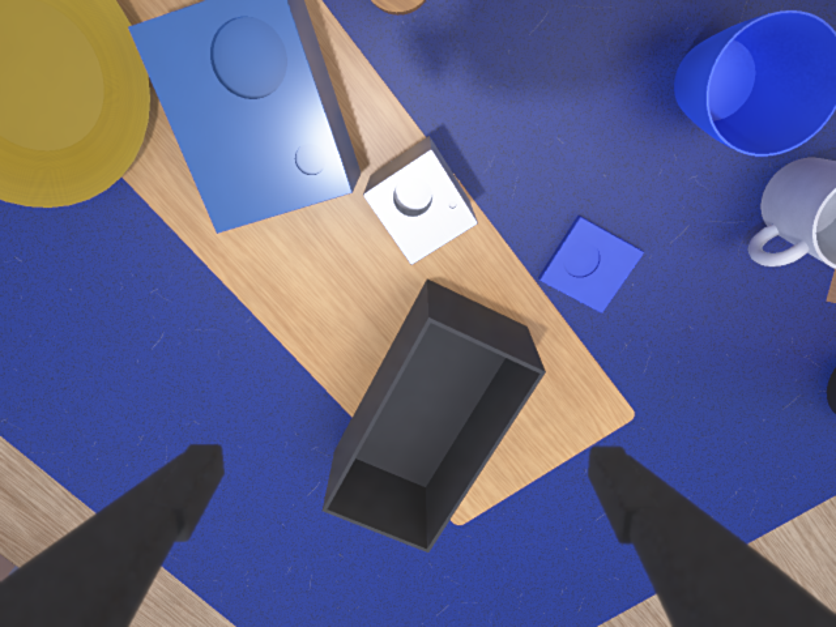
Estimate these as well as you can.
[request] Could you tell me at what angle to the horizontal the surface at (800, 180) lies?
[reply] About 88 degrees
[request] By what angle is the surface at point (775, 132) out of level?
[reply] About 83 degrees
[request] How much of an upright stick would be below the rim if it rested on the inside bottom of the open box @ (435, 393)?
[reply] About 8.4 centimetres
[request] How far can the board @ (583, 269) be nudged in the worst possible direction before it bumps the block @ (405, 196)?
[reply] About 8.5 centimetres
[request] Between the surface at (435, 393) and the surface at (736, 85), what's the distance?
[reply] About 35.0 centimetres
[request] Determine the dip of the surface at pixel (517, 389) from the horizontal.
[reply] About 90 degrees
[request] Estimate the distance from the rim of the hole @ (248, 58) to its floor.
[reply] About 0.7 centimetres
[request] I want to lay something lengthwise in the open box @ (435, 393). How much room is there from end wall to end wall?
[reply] About 18.9 centimetres
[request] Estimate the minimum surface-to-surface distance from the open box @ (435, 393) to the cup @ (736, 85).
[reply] About 19.8 centimetres
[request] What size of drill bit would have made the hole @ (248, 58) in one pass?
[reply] About 4.9 centimetres
